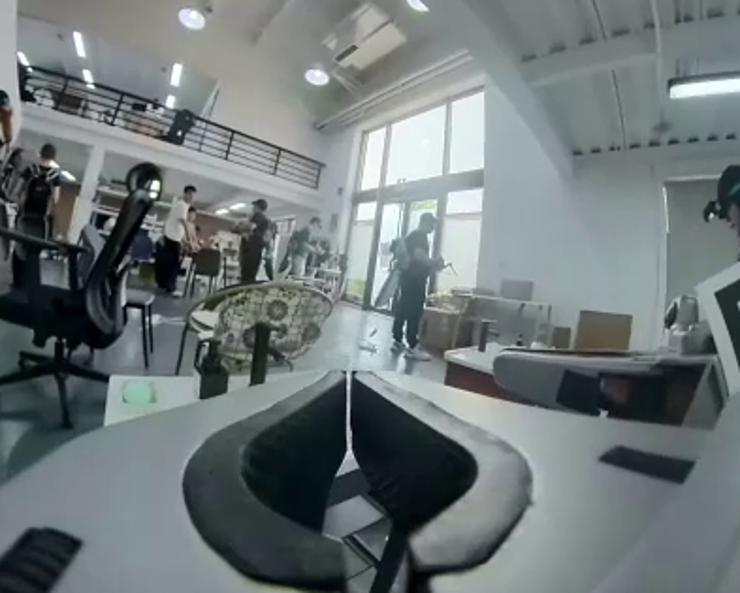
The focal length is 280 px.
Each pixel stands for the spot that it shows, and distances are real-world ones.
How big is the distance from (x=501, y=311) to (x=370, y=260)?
10.133 feet

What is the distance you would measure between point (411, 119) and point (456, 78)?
1.334m

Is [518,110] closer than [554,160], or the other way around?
[518,110]

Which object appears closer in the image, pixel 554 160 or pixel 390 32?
pixel 554 160

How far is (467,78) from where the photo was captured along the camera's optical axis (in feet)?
12.754

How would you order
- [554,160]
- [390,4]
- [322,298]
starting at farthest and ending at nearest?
[390,4] > [554,160] > [322,298]

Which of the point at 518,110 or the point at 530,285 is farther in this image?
the point at 530,285

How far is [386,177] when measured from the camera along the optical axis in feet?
18.347

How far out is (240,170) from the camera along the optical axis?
17.262 ft

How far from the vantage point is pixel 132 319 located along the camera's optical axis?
88.94 inches

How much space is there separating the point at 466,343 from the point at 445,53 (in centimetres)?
471.7

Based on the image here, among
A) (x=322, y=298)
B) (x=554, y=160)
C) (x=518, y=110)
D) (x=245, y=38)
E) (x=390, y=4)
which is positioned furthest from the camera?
(x=245, y=38)

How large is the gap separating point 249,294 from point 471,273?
3940 millimetres

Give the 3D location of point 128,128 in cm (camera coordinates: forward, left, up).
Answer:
(373.4, 467.7, 301.7)

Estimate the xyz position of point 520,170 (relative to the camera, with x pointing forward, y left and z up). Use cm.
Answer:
(340.8, -209.8, 162.8)

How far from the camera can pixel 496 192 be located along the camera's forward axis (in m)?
3.675

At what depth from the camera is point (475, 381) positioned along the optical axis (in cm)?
133.7

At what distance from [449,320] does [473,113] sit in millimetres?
3586

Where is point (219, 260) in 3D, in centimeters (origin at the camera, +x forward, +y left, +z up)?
(380.9, 219.5, 46.0)

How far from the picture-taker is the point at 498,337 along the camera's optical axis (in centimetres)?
338.3

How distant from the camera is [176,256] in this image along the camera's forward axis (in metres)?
3.590

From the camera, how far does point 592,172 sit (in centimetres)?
278.7

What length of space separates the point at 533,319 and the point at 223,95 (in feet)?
22.301
